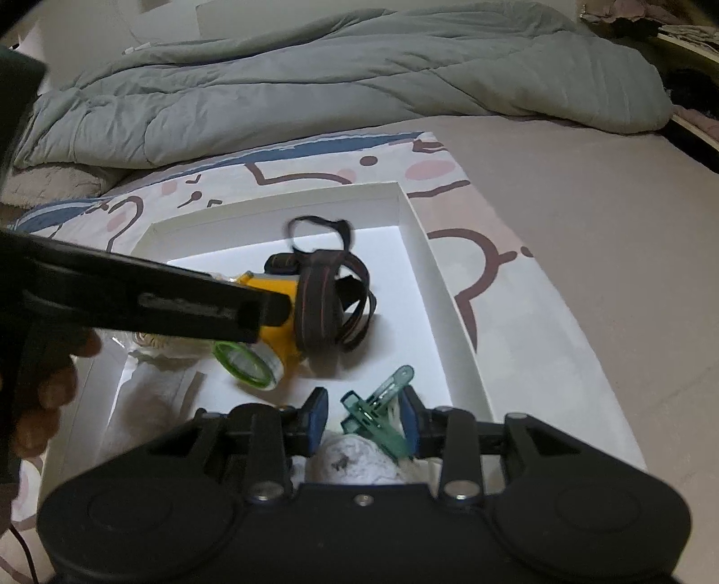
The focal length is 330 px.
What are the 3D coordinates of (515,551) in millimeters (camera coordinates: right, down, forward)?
(23, 37, 39)

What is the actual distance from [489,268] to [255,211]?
22.9 centimetres

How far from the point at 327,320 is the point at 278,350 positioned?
3.3 cm

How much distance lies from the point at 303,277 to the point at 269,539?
162 millimetres

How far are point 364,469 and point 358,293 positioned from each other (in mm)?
100

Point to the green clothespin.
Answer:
[380,404]

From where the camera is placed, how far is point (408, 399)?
11.5cm

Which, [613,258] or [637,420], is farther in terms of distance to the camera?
[613,258]

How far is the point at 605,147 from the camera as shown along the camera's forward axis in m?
0.52

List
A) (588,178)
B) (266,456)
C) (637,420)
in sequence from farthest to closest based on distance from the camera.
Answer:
(588,178), (637,420), (266,456)

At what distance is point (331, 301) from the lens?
0.19m

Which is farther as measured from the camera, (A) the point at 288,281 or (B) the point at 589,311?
(B) the point at 589,311

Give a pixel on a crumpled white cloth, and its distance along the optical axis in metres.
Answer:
[354,457], 0.146 metres

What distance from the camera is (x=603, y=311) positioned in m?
0.25

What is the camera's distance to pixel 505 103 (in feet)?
1.92

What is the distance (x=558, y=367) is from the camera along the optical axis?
19.5 cm

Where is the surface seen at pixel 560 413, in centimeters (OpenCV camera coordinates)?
(12.0, 6.2, 17.6)

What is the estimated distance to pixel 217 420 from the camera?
8.4 cm

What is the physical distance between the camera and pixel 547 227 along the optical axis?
34.0 centimetres
